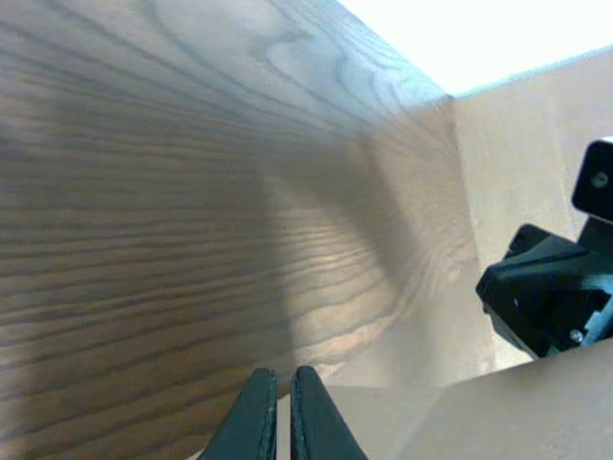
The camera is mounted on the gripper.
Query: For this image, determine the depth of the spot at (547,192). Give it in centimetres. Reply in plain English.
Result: Along the camera's viewing axis, the spot at (547,192) is 85.0 cm out.
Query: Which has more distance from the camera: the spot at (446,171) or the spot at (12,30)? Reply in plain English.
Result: As for the spot at (12,30) and the spot at (446,171), the farther away is the spot at (446,171).
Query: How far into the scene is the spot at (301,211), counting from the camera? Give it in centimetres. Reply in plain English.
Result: Seen from the camera, the spot at (301,211) lies at a depth of 34.6 cm.
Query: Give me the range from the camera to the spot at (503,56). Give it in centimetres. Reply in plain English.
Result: The range from the camera to the spot at (503,56) is 81.0 cm.
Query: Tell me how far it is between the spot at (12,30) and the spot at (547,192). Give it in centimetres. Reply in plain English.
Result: Measured in 3D, the distance from the spot at (12,30) to the spot at (547,192) is 88.7 cm.
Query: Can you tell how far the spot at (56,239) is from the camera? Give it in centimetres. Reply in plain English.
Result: From the viewpoint of this photo, the spot at (56,239) is 17.2 cm away.
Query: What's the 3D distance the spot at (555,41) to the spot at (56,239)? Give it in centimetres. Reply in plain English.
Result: Taking depth into account, the spot at (555,41) and the spot at (56,239) are 88.1 cm apart.
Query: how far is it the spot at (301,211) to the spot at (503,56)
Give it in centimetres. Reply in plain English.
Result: From the spot at (301,211) to the spot at (503,56) it is 65.6 cm.
